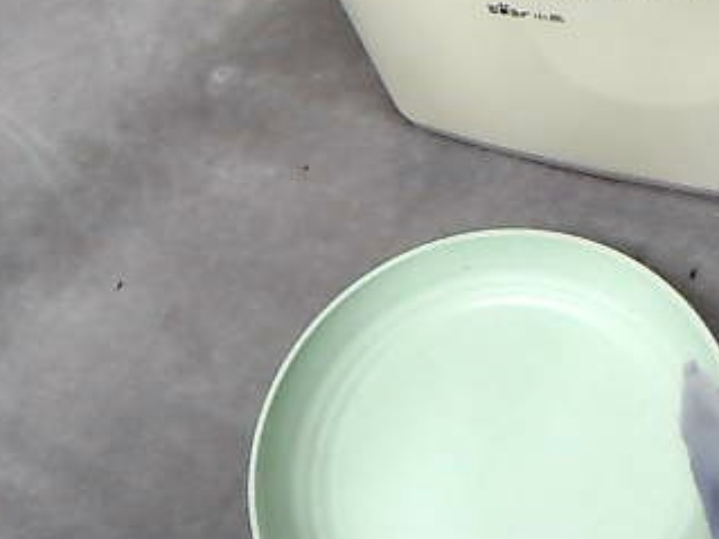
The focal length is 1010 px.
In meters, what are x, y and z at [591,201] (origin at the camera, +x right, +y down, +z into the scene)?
(0.110, -0.032, 0.481)

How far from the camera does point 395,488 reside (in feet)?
1.431

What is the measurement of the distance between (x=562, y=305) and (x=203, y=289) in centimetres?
19.0

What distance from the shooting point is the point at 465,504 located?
0.424 meters

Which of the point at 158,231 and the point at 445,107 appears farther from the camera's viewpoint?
the point at 158,231

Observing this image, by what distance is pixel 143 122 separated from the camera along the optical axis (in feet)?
2.052

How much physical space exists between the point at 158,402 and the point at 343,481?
0.115 m

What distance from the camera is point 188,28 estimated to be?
660 mm

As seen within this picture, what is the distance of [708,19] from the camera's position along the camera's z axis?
347mm

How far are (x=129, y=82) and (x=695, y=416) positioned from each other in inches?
22.33

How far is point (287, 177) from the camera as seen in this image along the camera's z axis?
0.557 meters

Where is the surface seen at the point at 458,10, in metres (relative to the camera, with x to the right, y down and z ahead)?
(0.040, -0.105, 0.408)

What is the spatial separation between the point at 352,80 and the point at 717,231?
0.226 meters

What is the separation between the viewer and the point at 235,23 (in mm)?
644

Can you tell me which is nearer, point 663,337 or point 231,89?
point 663,337

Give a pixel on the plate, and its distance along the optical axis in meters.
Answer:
[485,470], 0.428 meters

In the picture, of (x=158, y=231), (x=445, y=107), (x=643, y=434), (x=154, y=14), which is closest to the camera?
(x=643, y=434)

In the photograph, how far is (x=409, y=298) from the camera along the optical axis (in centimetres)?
47.0
